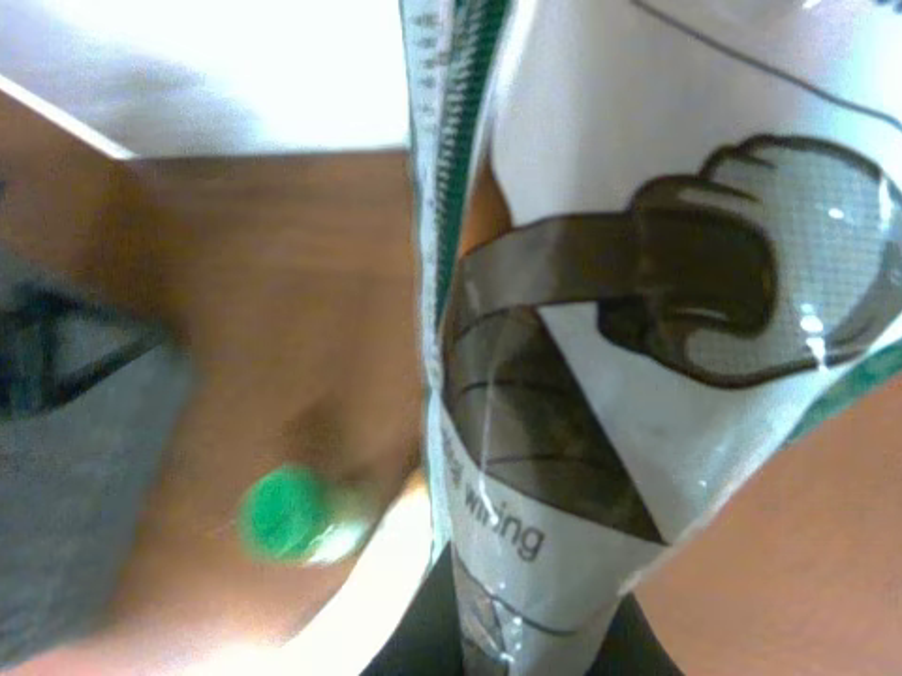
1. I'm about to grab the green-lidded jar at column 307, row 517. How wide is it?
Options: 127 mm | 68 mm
68 mm
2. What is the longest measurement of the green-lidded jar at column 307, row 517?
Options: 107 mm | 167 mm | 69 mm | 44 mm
107 mm
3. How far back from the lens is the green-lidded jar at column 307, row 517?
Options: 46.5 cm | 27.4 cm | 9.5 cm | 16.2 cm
46.5 cm
